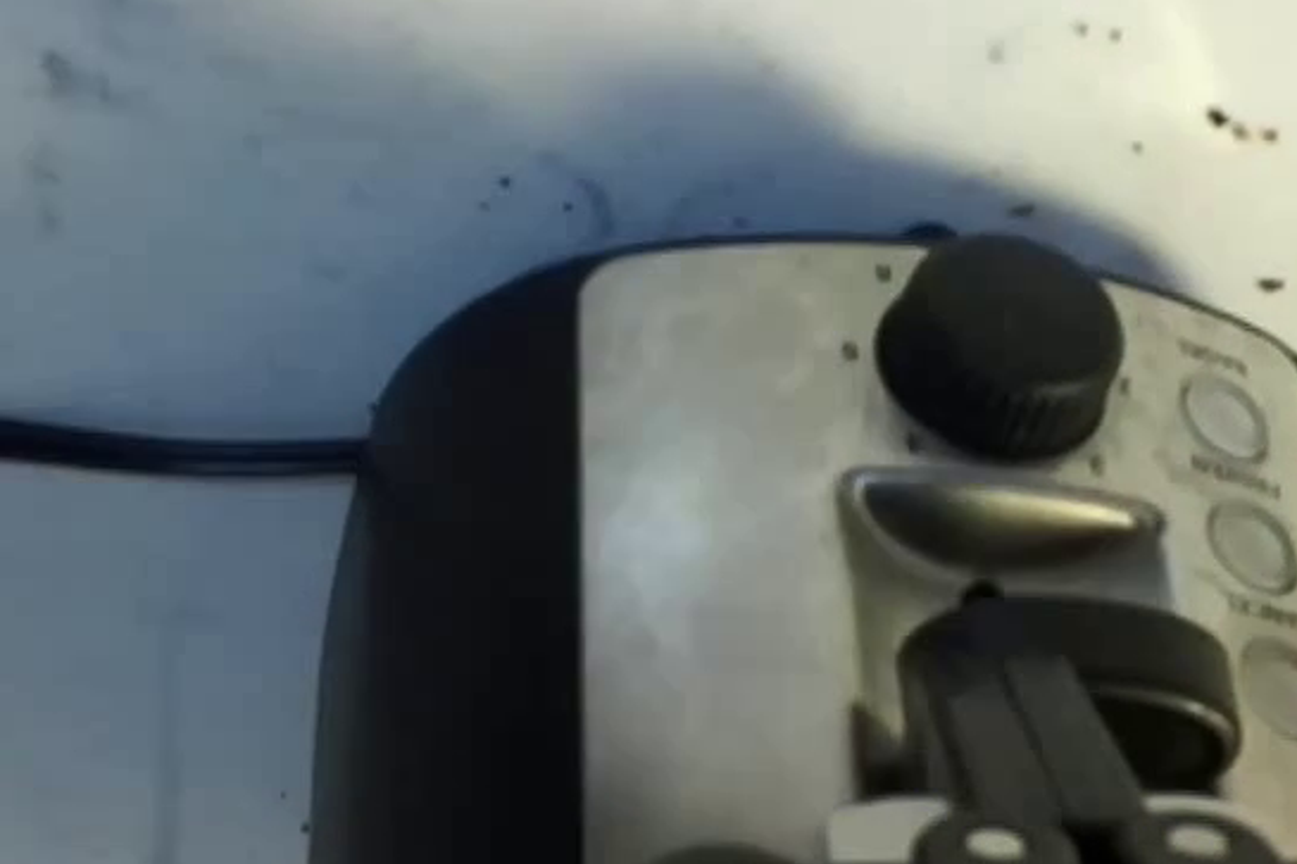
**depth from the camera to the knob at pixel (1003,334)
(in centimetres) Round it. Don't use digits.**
twenty centimetres

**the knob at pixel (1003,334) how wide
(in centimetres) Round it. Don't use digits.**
three centimetres

